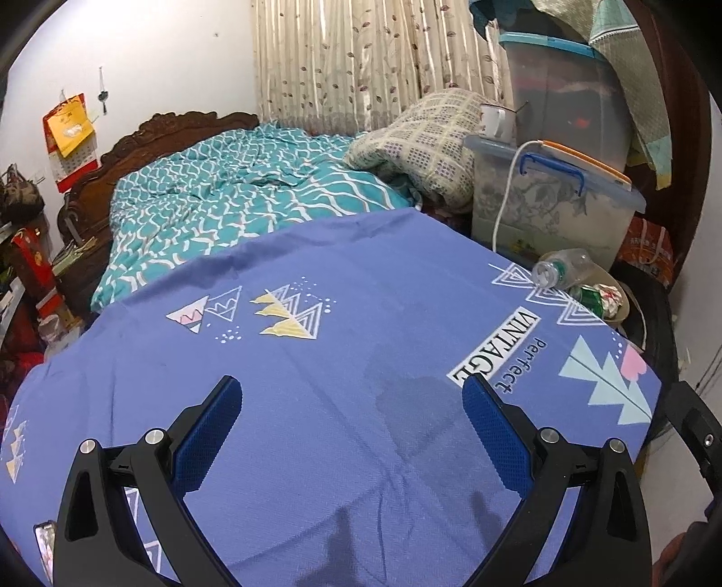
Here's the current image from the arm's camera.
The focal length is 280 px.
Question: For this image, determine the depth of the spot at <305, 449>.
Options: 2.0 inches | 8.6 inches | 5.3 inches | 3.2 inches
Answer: 8.6 inches

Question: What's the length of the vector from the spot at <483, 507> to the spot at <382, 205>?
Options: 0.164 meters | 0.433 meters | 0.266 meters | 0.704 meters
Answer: 0.704 meters

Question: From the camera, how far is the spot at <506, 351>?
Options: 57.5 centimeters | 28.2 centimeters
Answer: 28.2 centimeters

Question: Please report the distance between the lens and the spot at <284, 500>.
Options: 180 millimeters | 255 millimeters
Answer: 180 millimeters

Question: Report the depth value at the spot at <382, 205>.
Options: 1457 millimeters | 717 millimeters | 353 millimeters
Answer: 717 millimeters

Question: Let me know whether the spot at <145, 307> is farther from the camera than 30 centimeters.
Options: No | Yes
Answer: Yes

